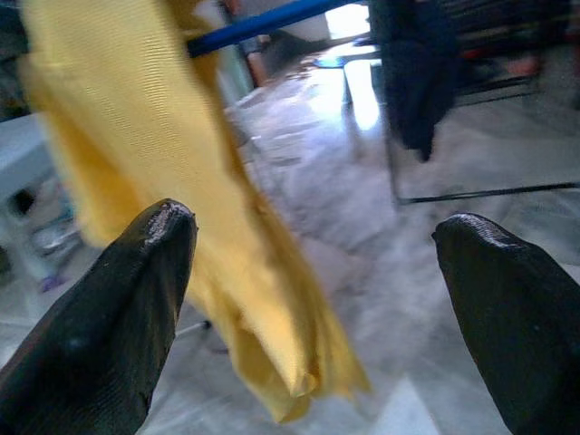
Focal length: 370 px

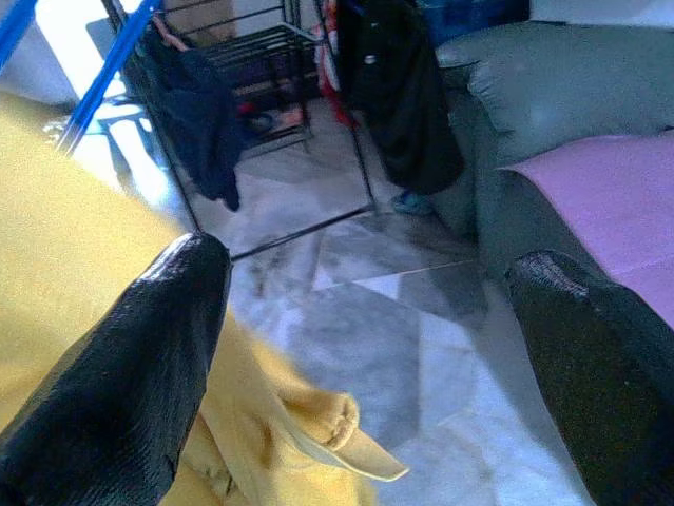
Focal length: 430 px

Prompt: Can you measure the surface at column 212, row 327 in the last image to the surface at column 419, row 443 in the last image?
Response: around 34.0 inches

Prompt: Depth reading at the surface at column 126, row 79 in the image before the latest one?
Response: around 6.4 inches

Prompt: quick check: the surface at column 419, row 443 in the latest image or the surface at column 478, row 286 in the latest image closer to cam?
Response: the surface at column 419, row 443 in the latest image

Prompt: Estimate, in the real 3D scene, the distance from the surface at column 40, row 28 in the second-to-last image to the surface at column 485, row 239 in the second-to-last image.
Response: around 7.7 inches

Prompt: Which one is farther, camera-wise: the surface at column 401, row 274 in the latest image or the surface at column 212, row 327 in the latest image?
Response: the surface at column 401, row 274 in the latest image

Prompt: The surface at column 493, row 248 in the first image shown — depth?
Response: around 3.0 inches

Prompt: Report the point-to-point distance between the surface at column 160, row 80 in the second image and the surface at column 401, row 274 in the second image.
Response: around 30.0 inches

